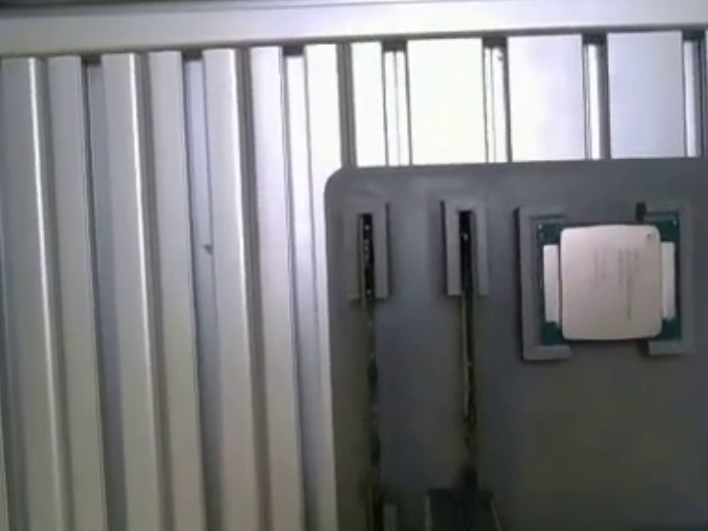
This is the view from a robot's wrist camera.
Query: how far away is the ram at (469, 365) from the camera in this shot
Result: 10.5 inches
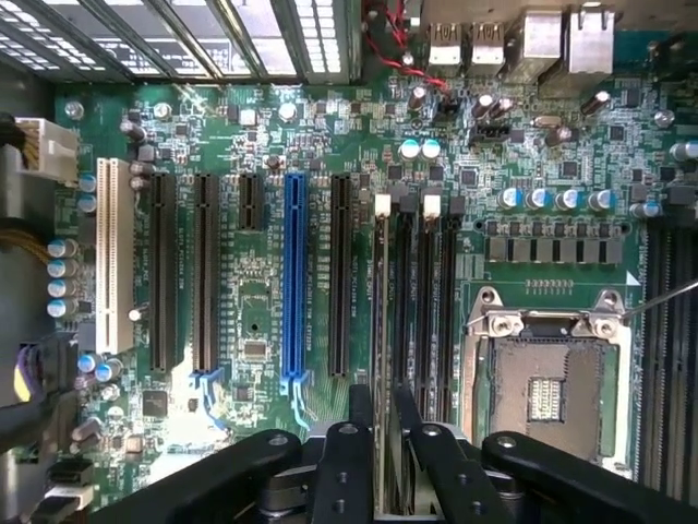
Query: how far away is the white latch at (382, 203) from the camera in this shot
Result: 7.1 inches
